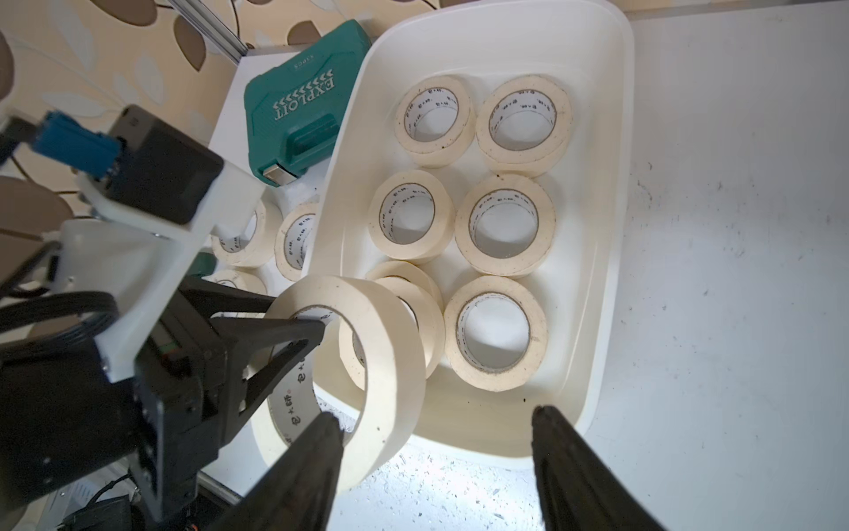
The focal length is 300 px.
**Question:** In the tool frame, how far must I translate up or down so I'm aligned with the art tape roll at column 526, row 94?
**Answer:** 4 inches up.

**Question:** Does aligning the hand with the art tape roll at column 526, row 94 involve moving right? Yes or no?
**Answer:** Yes.

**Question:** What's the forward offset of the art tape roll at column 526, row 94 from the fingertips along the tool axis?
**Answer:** 14 inches.

